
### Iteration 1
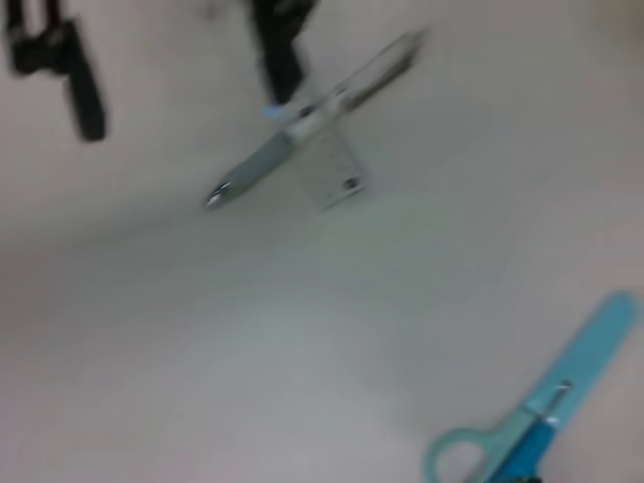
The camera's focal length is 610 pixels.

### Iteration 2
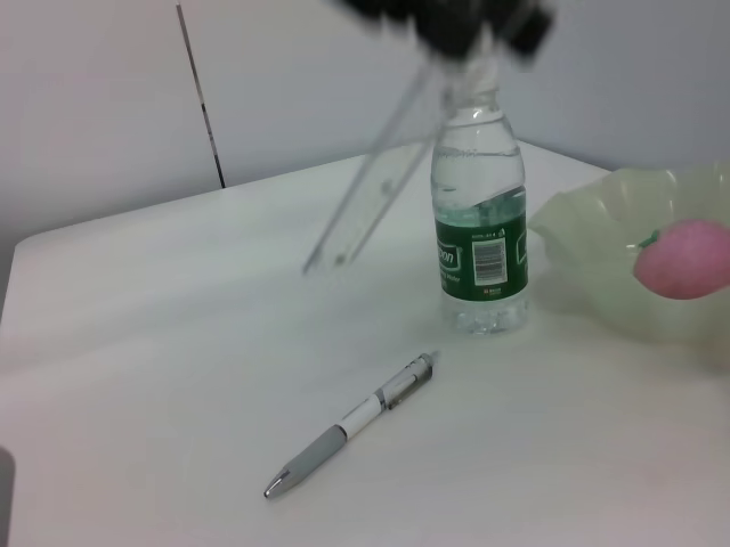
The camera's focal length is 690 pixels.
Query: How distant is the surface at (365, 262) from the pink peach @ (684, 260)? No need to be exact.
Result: 26 centimetres.
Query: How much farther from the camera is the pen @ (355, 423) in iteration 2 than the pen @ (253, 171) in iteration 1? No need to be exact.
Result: 8 centimetres.
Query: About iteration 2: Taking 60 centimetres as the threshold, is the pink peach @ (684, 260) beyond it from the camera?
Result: No.
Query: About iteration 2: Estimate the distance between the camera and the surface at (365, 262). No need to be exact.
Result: 60 centimetres.
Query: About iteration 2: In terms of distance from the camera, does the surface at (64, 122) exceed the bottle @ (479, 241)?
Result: Yes.
